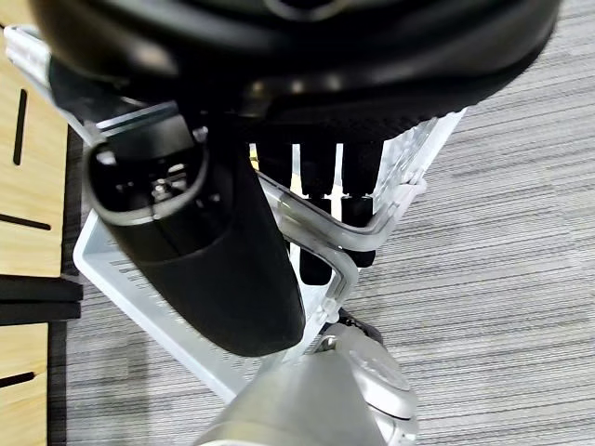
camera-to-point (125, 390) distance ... 67.1 cm
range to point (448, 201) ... 63.3 cm
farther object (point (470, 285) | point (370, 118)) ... point (470, 285)
